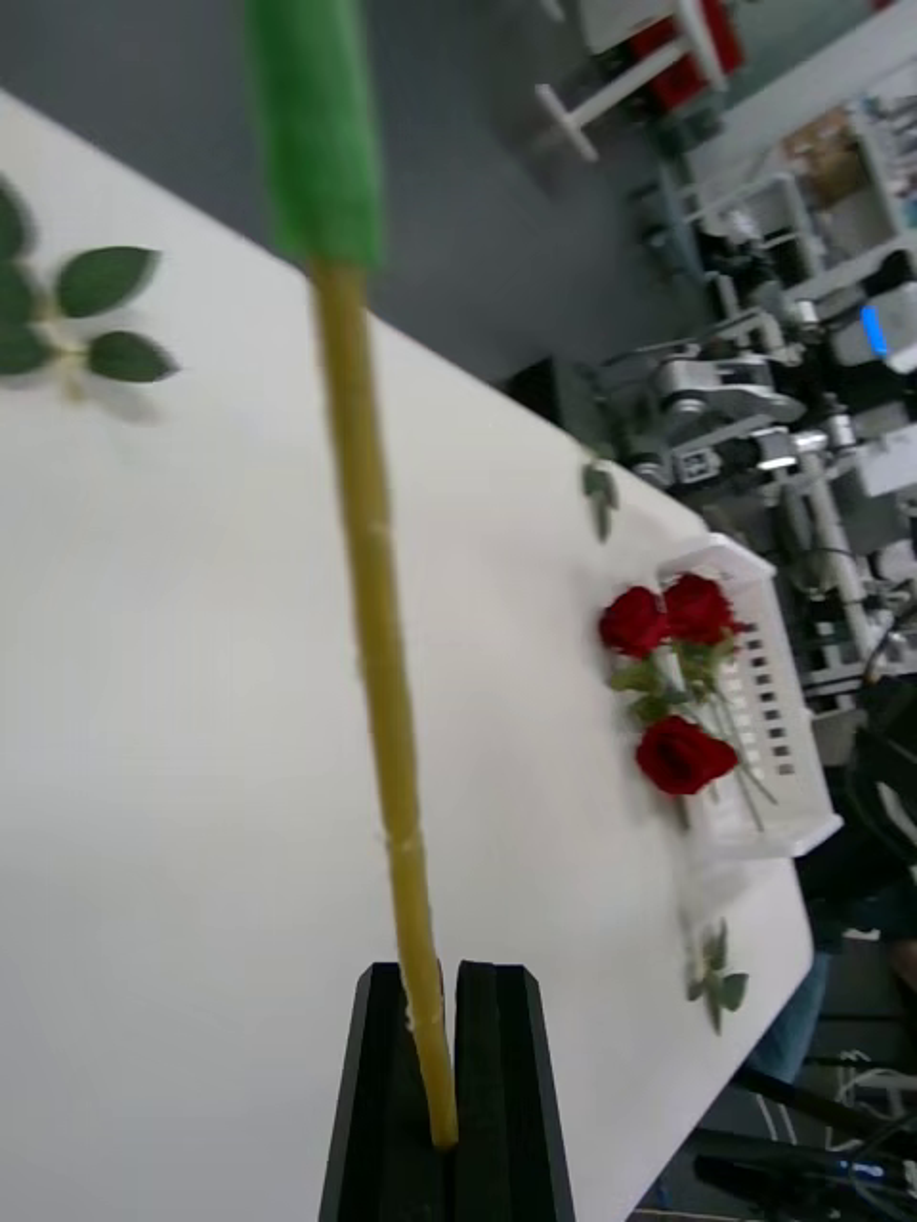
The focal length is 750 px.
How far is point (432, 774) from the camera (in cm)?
52.6
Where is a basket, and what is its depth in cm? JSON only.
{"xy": [772, 728], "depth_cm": 102.4}
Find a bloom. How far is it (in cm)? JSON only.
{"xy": [677, 757], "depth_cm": 78.0}
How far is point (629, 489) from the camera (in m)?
1.032
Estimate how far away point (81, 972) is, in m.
0.307
